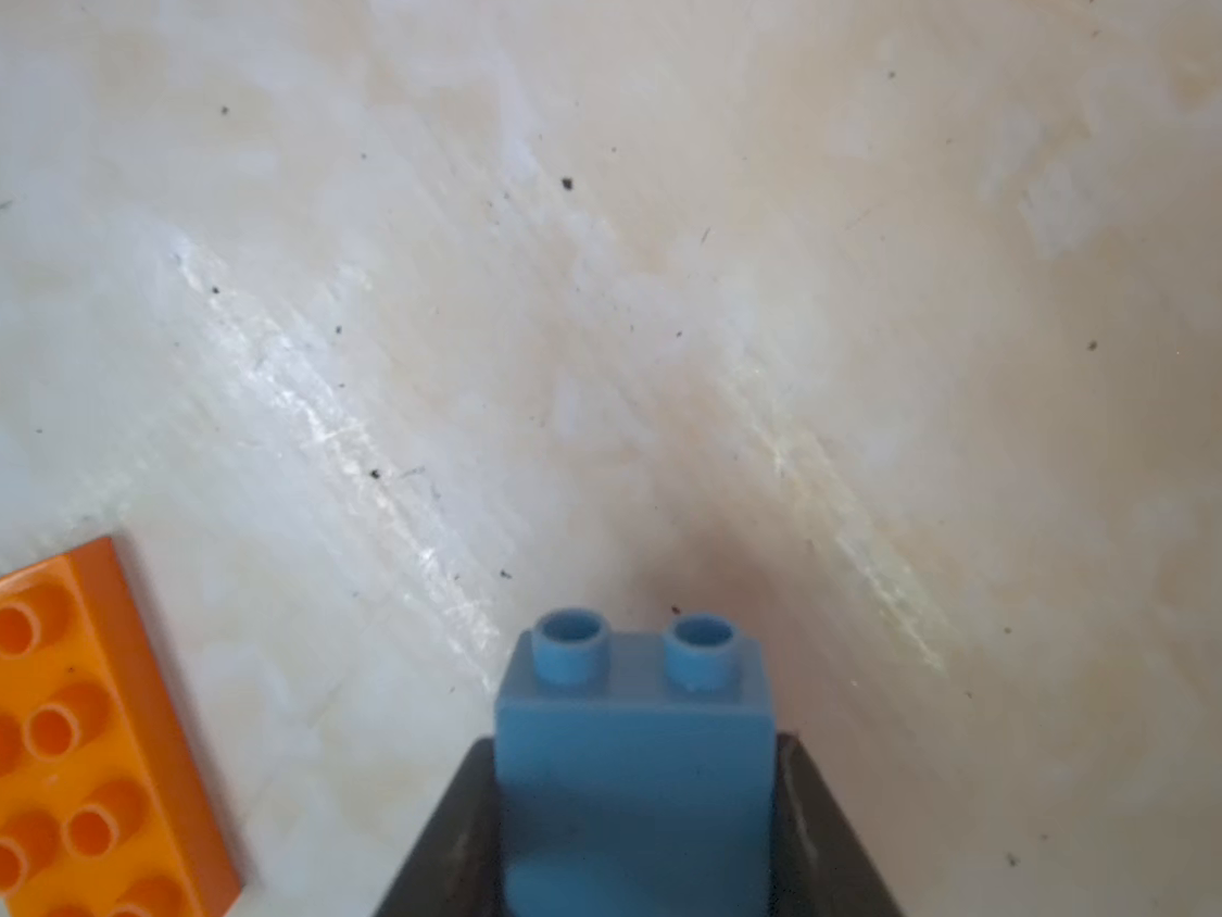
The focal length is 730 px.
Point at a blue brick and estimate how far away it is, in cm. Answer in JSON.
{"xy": [631, 718], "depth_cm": 8.1}
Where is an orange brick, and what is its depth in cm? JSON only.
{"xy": [29, 668], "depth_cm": 11.8}
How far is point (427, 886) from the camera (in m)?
0.071
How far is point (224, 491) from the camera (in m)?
0.124
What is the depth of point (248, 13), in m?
0.119
